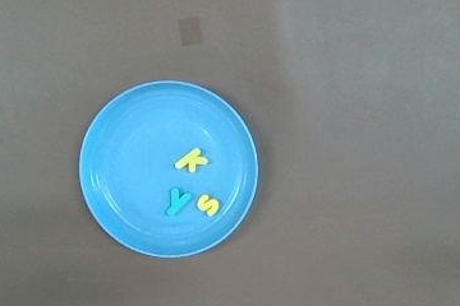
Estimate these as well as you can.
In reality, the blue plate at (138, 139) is 20 cm wide.
